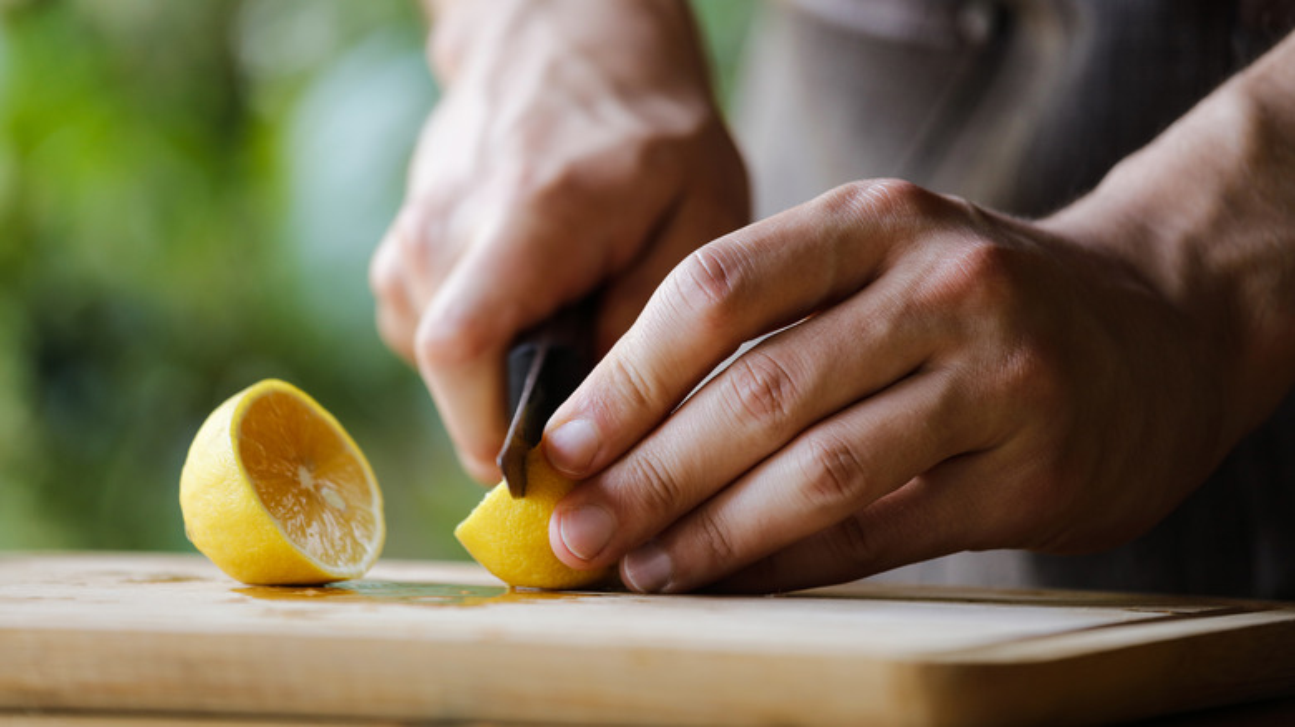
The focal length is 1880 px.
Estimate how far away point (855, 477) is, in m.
0.400
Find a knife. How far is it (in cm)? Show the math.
Pixel: (543, 382)
Endpoints: (508, 492), (588, 297)
Apparent size = √((588 - 508)² + (492 - 297)²) = 211 px
Real size ≈ 5.3 cm
Depth = focal length × real size / apparent size = 1880 × 5.3 / 211 = 47.2 cm
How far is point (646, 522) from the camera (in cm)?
41.0
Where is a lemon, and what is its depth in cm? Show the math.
Pixel: (281, 492)
Endpoints: (208, 417), (361, 575)
Apparent size = √((361 - 208)² + (575 - 417)²) = 220 px
Real size ≈ 5.3 cm
Depth = focal length × real size / apparent size = 1880 × 5.3 / 220 = 45.3 cm
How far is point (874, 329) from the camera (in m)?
0.398
